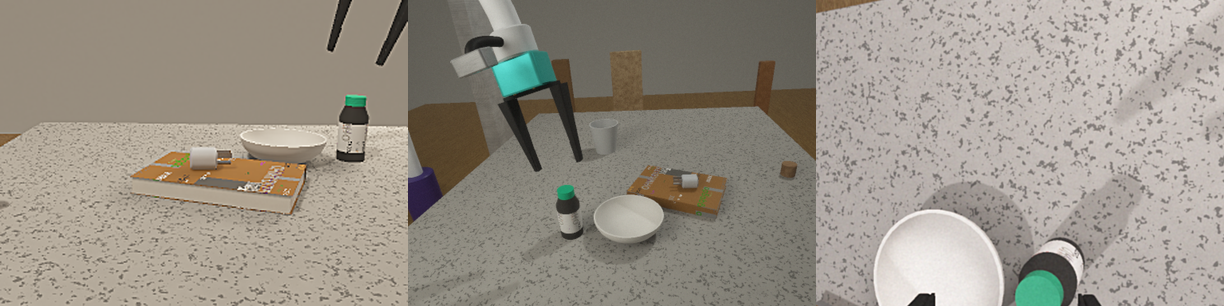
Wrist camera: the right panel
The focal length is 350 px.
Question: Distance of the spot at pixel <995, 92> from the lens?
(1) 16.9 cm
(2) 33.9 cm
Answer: (2)

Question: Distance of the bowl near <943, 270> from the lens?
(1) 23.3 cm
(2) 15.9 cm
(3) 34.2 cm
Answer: (3)

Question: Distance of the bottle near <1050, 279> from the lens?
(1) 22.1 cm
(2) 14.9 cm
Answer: (1)

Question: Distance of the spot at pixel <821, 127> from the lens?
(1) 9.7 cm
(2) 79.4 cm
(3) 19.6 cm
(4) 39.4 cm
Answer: (4)

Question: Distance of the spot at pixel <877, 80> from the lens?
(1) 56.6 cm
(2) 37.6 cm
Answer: (2)

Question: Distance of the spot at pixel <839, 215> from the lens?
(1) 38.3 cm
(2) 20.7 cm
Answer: (1)

